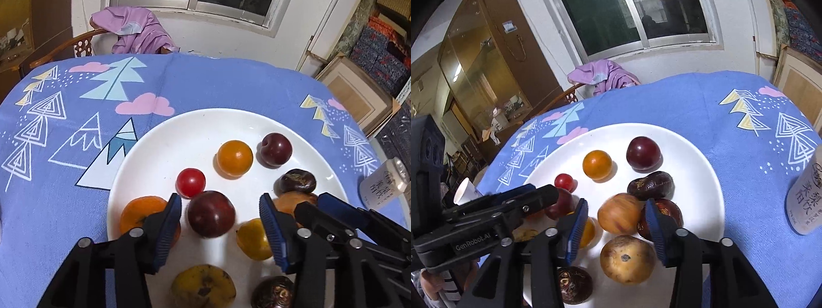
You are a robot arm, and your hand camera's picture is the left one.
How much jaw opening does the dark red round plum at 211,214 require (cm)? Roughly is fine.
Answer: Close to 4 cm.
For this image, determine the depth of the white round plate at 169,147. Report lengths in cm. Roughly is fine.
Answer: Roughly 19 cm.
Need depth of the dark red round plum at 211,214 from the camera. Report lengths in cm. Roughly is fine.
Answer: About 13 cm from the camera.
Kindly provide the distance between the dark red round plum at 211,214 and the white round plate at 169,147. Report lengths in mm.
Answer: It comes to 88 mm.
